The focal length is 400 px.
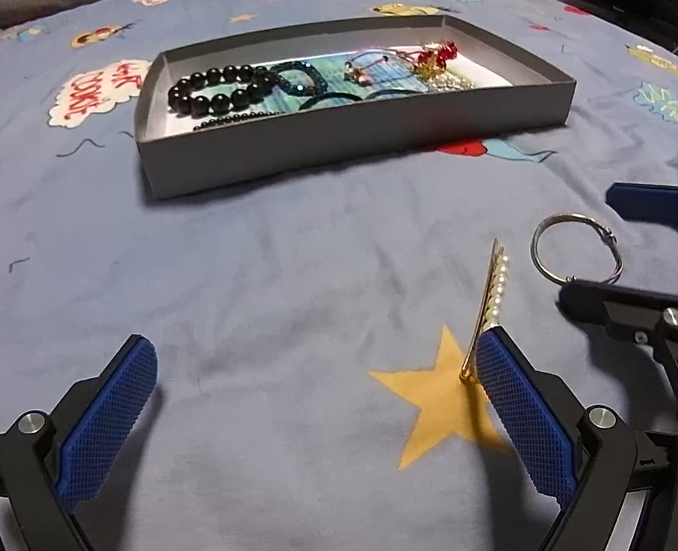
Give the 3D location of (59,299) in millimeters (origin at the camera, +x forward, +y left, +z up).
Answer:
(143, 120, -14)

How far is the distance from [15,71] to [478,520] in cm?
67.1

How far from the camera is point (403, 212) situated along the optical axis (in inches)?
7.29

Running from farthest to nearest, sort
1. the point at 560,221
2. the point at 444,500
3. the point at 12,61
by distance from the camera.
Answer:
the point at 12,61
the point at 560,221
the point at 444,500

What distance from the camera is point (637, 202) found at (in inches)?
6.41

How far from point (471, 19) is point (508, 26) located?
59mm

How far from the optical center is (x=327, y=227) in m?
0.18

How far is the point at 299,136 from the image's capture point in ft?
0.64

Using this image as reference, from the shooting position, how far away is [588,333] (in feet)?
0.44

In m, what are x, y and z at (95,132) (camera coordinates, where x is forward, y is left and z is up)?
(0.243, 0.181, 0.102)

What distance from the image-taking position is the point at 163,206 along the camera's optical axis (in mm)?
192

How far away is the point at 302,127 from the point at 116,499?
181mm

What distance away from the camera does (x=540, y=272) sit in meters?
0.16

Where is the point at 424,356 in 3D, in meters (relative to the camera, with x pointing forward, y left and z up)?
(0.133, -0.029, -0.028)

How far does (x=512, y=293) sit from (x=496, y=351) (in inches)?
2.20

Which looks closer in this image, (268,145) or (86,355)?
(86,355)

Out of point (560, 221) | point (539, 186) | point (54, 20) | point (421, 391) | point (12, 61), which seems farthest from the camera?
point (54, 20)

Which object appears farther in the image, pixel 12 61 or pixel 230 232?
pixel 12 61

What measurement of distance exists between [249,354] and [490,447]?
86 mm

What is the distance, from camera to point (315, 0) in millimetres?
558

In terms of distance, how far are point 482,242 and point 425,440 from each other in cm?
9.3

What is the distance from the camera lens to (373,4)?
54.2 cm

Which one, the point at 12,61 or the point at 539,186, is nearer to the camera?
the point at 539,186
